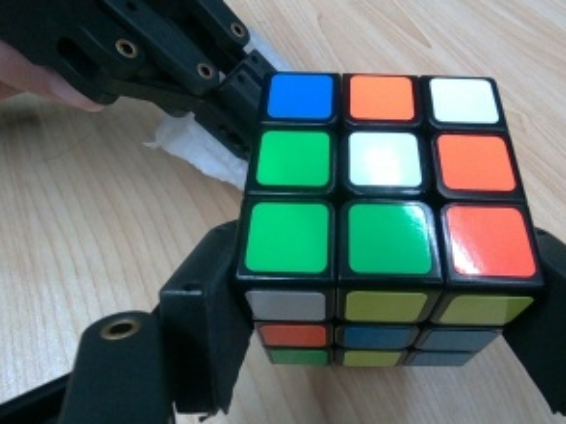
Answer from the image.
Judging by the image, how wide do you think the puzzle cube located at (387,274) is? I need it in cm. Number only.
4.9
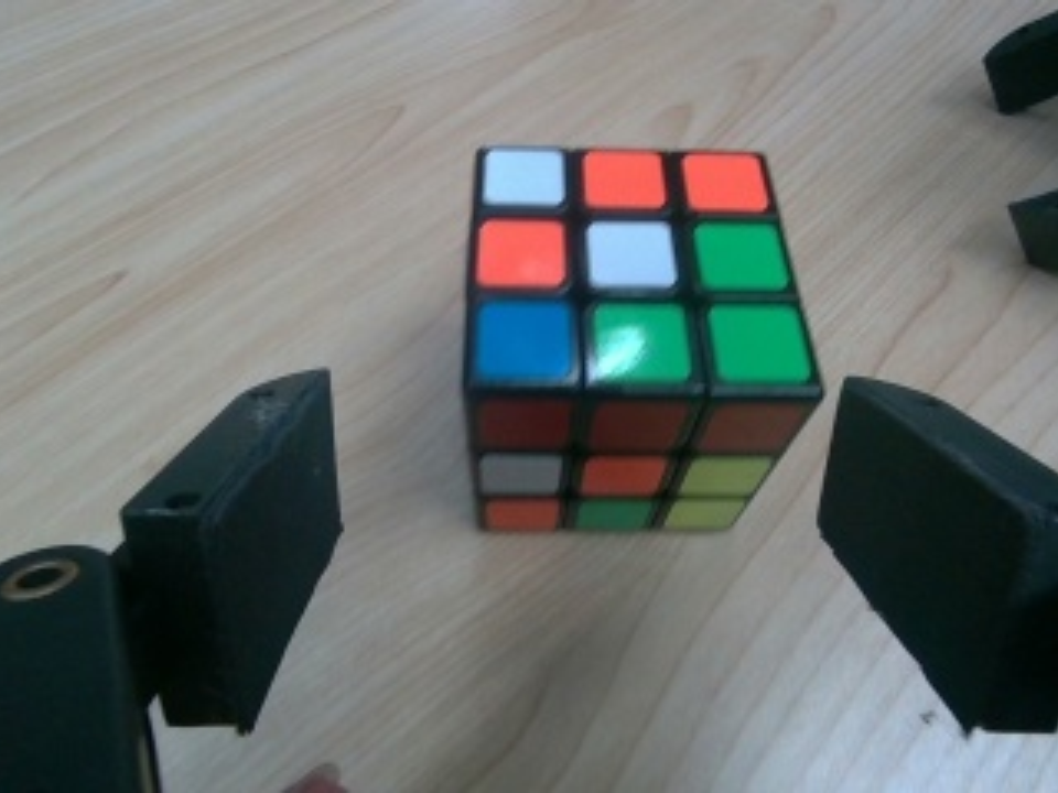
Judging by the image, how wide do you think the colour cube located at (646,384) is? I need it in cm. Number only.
5.4
